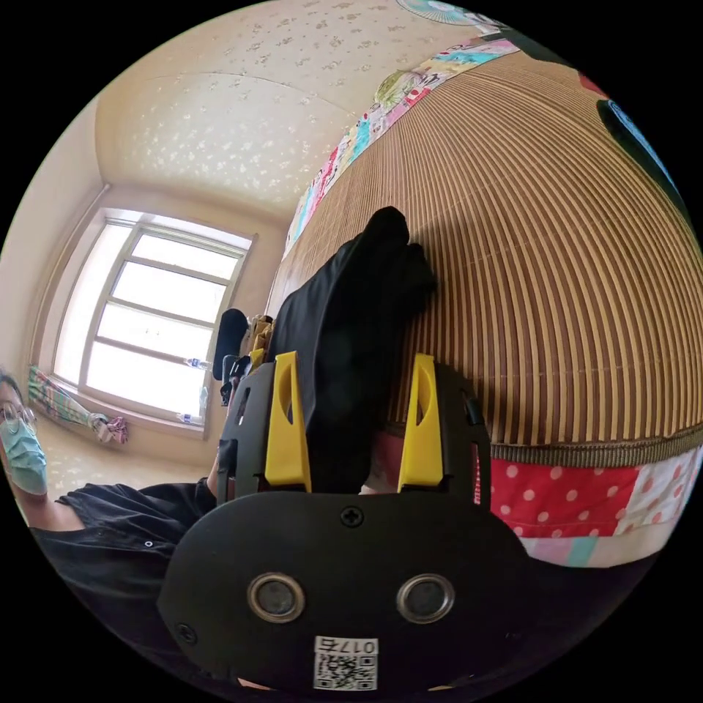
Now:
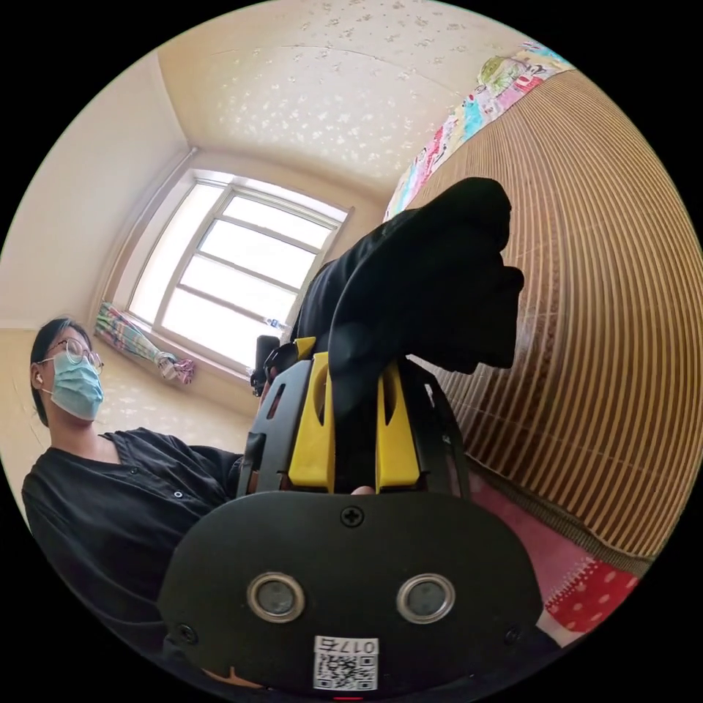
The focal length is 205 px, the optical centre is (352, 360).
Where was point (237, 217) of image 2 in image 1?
[147, 257]
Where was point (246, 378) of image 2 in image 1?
[179, 425]
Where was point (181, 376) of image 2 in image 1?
[117, 435]
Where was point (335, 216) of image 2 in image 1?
[240, 245]
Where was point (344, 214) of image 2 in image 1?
[249, 242]
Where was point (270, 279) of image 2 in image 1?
[185, 317]
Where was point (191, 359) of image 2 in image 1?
[122, 416]
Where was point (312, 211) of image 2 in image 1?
[218, 242]
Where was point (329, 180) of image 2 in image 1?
[233, 209]
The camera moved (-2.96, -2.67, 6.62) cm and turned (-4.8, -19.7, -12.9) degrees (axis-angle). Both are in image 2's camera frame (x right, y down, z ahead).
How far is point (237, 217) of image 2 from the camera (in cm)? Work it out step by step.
Match in image 1: (147, 257)
Lens distortion: too large to triangulate
Depth by eye ≈ 156.5 cm
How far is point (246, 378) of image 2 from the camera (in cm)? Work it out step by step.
Match in image 1: (179, 425)
Lens distortion: too large to triangulate
Depth by eye ≈ 158.9 cm
